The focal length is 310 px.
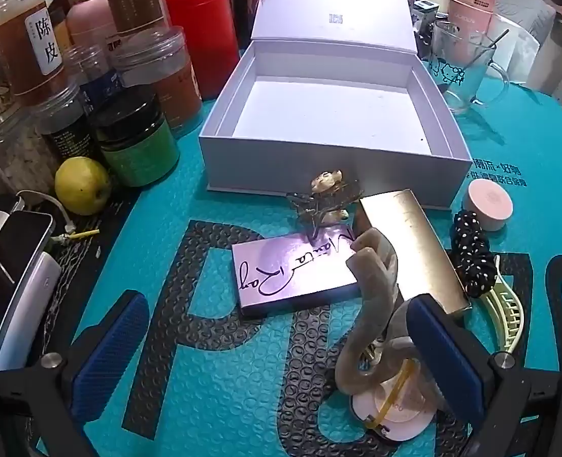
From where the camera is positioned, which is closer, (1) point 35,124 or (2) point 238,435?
(2) point 238,435

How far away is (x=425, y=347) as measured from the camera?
9.4cm

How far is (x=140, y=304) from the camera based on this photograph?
0.103m

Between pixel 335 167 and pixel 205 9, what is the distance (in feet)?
0.786

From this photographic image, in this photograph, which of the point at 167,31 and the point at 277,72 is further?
the point at 277,72

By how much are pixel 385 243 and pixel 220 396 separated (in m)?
0.132

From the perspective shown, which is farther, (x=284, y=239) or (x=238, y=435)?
(x=284, y=239)

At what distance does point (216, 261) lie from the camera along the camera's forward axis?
0.754 feet

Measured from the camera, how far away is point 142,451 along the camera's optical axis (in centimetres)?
14.4

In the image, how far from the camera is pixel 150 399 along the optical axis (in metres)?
0.166

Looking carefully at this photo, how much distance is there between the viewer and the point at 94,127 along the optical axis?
8.85 inches

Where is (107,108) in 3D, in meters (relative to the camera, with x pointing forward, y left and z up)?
(0.236, 0.157, 0.106)

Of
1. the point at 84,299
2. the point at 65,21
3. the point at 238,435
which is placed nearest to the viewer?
the point at 238,435

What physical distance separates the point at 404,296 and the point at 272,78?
1.104 feet

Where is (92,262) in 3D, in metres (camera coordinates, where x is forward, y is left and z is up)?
(0.231, 0.160, -0.032)

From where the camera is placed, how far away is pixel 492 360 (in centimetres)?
6.6

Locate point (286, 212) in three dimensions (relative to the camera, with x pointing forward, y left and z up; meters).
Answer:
(0.257, -0.005, 0.013)

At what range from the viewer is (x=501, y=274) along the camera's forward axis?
0.699 ft

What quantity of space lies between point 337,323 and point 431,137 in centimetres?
22.3

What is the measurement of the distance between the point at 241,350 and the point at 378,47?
377mm

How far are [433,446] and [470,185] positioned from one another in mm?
217

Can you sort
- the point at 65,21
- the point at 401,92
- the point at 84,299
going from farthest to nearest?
the point at 401,92 → the point at 65,21 → the point at 84,299

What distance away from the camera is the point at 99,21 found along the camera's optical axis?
0.243 m
